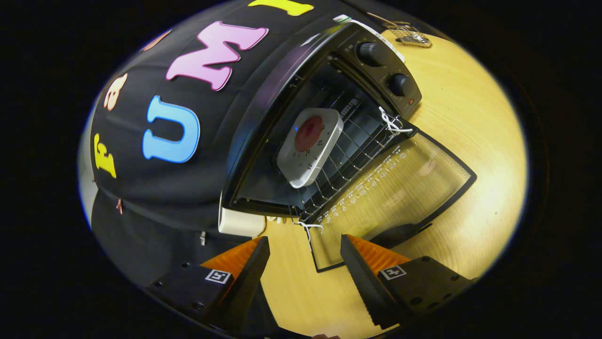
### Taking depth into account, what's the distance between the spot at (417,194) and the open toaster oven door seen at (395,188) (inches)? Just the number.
1.5

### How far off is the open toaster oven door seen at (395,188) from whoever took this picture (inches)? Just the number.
8.0

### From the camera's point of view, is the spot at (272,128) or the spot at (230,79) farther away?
spot at (230,79)

